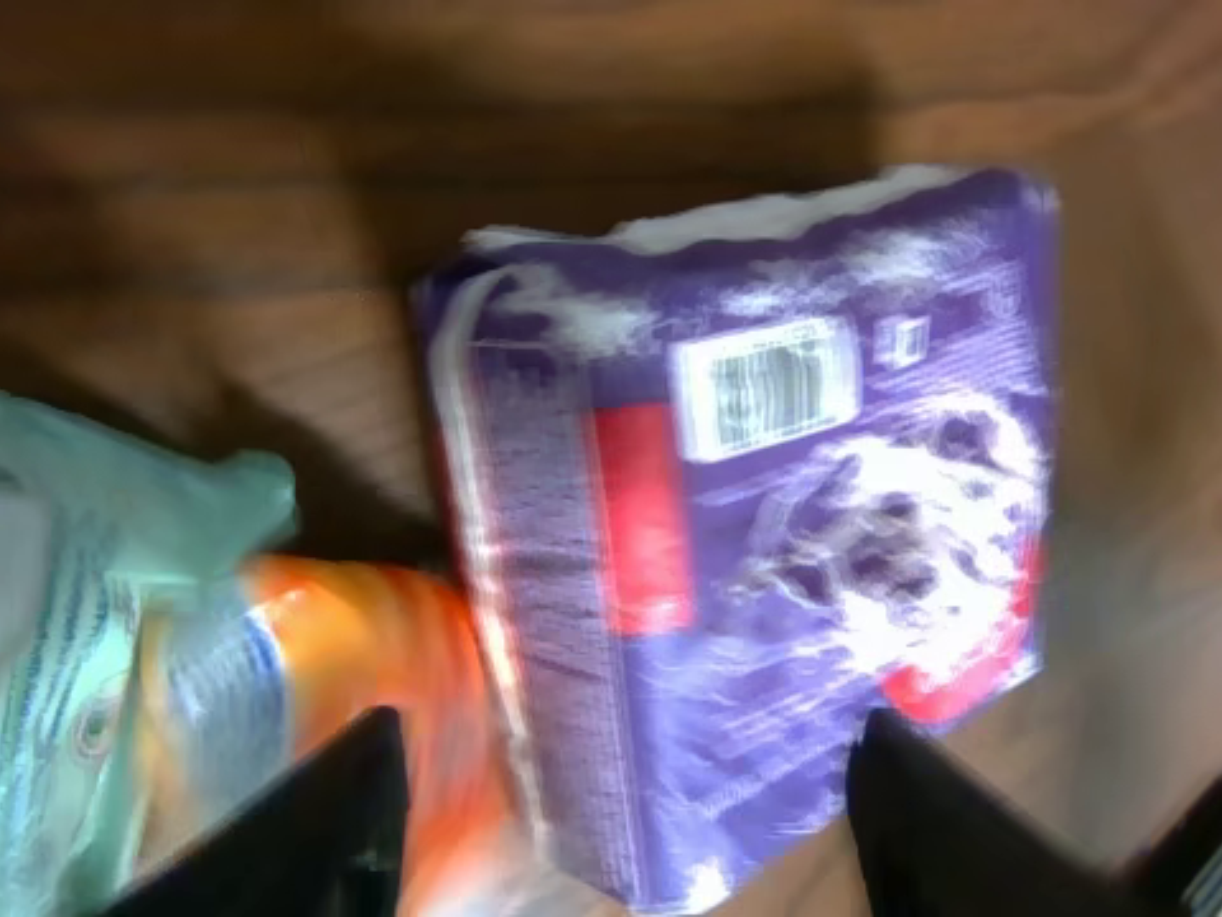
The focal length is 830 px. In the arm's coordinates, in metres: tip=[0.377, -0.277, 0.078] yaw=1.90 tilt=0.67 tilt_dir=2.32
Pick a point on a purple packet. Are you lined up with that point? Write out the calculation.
Purple packet: pixel (742, 380)
Where the gripper would land, going straight down: (440, 613)
Offset right in the image ≈ 0.038 m
Offset up in the image ≈ 0.039 m
Image right, in the arm's axes = (cos(yaw), sin(yaw)) = (cos(1.90), sin(1.90)) = (-0.323, 0.946)
Image up, in the arm's axes = (-sin(yaw), cos(yaw)) = (-0.946, -0.323)
Move = offset right × image right + offset up × image up = 0.038 × (-0.323, 0.946) + 0.039 × (-0.946, -0.323) = (-0.049, 0.023) m
Target = tip + move = (0.377, -0.277) + (-0.049, 0.023) = (0.328, -0.254) m
Length of the move = √((-0.049)² + 0.023²) = 0.054 m
Lined up (within 0.02 m)? 0.054 ≥ 0.02, so no
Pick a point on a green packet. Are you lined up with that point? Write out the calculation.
Green packet: pixel (6, 520)
Where the gripper would land, going straight down: (440, 613)
Offset right in the image ≈ -0.055 m
Offset up in the image ≈ 0.024 m
Image right, in the arm's axes = (cos(yaw), sin(yaw)) = (cos(1.90), sin(1.90)) = (-0.323, 0.946)
Image up, in the arm's axes = (-sin(yaw), cos(yaw)) = (-0.946, -0.323)
Move = offset right × image right + offset up × image up = -0.055 × (-0.323, 0.946) + 0.024 × (-0.946, -0.323) = (-0.005, -0.060) m
Target = tip + move = (0.377, -0.277) + (-0.005, -0.060) = (0.372, -0.337) m
Length of the move = √((-0.005)² + (-0.060)²) = 0.060 m
Lined up (within 0.02 m)? 0.060 ≥ 0.02, so no
